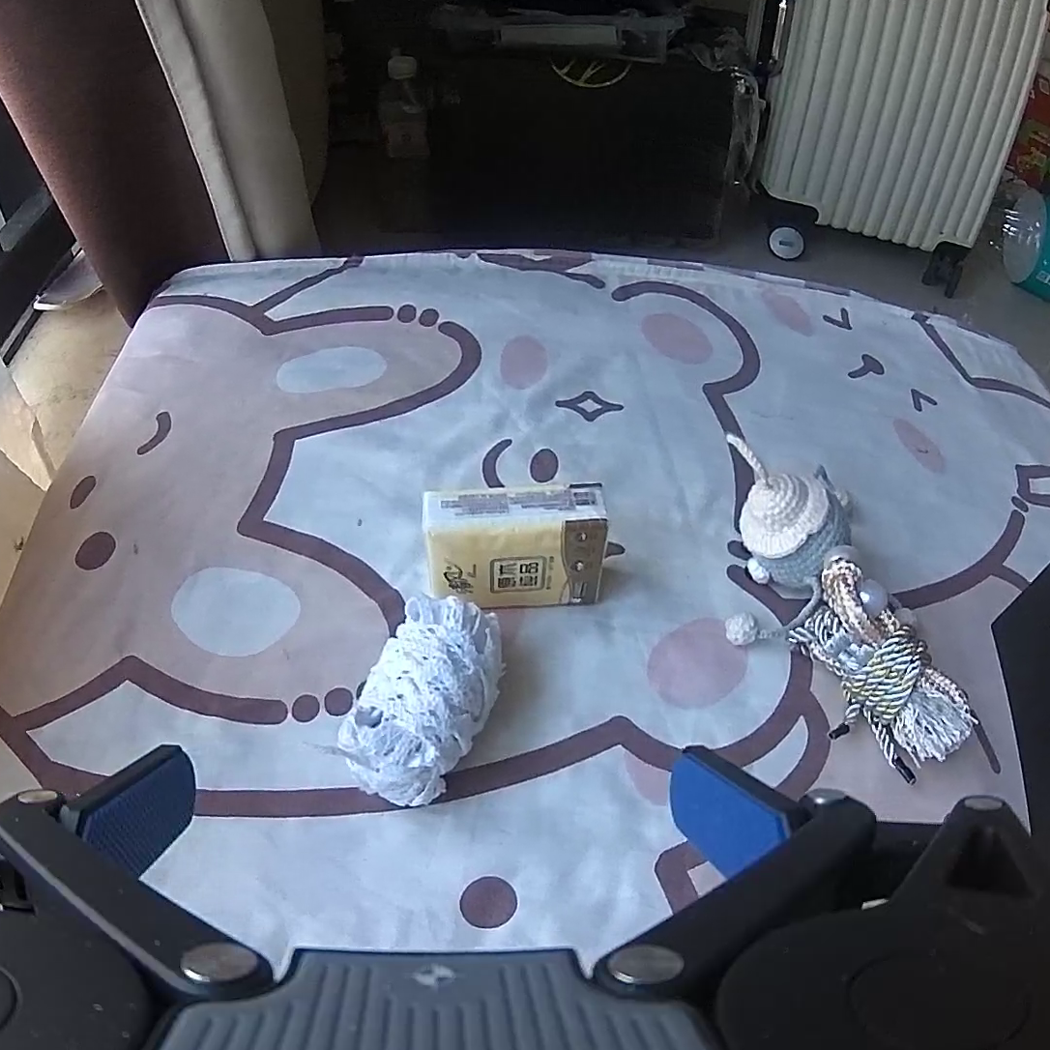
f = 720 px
In this photo, of the cartoon-print cloth at <221, 562> and the white ribbed suitcase at <898, 95>, the one closer to the camera is the cartoon-print cloth.
Along the camera's viewing axis, the yellow tissue pack at <511, 544> is 28.2 cm out.
The yellow tissue pack at <511, 544> is roughly 7.1 cm across.
